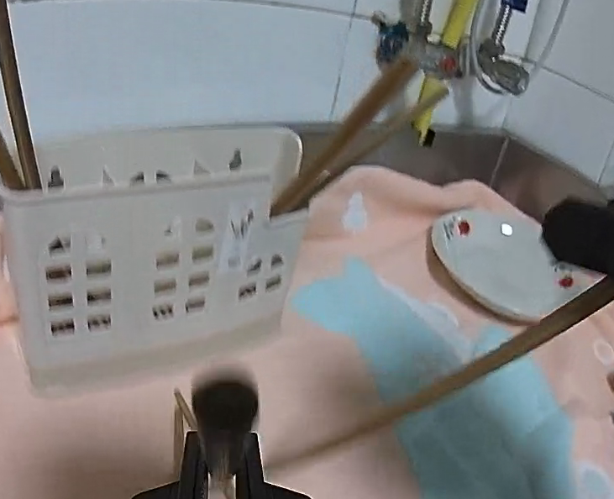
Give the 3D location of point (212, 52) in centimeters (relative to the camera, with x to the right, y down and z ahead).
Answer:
(-6.9, -15.5, 38.0)

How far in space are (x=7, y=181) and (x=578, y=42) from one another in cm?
63.8

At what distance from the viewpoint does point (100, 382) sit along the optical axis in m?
0.305

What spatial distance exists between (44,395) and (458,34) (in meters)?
0.508

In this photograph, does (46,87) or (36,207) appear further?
(46,87)

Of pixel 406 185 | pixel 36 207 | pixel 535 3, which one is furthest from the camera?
pixel 535 3

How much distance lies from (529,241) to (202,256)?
43.3 centimetres

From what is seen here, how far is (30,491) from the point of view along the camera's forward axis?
0.745ft

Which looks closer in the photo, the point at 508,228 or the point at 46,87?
the point at 46,87

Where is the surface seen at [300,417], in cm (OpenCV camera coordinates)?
(-0.3, 10.9, 32.5)

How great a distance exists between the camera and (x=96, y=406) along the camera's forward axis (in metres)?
0.289

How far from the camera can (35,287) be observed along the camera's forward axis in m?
0.247

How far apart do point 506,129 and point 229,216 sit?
523mm

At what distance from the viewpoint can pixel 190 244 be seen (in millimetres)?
285

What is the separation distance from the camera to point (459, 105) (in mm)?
604

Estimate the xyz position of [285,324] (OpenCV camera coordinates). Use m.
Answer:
(-0.017, 0.059, 0.404)

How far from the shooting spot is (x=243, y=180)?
11.03 inches

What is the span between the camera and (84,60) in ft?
1.053

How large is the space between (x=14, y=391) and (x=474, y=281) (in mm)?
431

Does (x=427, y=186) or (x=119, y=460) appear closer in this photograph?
(x=119, y=460)

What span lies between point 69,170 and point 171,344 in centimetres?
12.7

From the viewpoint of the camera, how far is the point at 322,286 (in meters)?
0.459

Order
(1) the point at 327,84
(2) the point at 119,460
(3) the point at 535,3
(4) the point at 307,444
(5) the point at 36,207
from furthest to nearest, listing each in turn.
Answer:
(3) the point at 535,3 > (1) the point at 327,84 > (4) the point at 307,444 > (2) the point at 119,460 > (5) the point at 36,207
